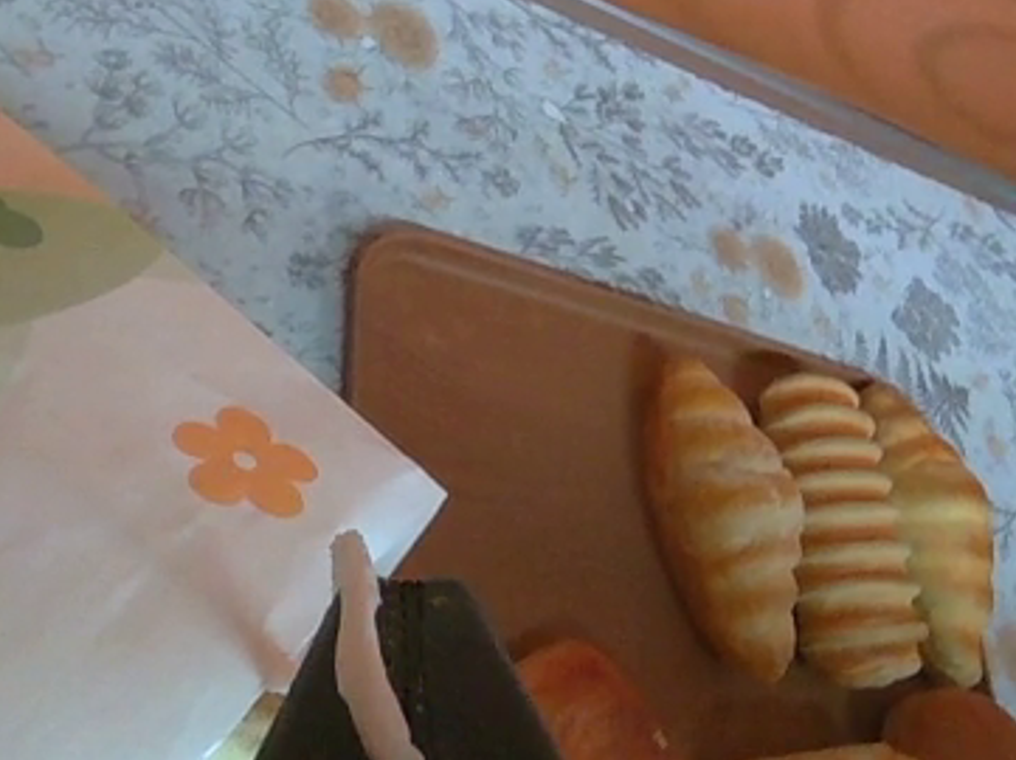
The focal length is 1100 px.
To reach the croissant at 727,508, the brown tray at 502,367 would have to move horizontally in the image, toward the right.
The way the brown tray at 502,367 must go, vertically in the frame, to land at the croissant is down.
